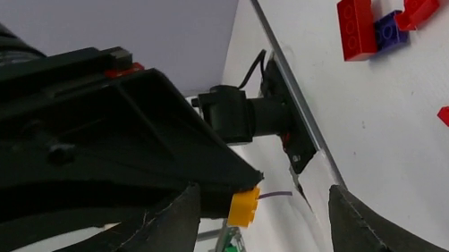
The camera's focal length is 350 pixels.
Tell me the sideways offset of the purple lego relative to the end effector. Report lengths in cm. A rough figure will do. right 11
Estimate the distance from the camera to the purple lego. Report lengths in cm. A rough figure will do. 34
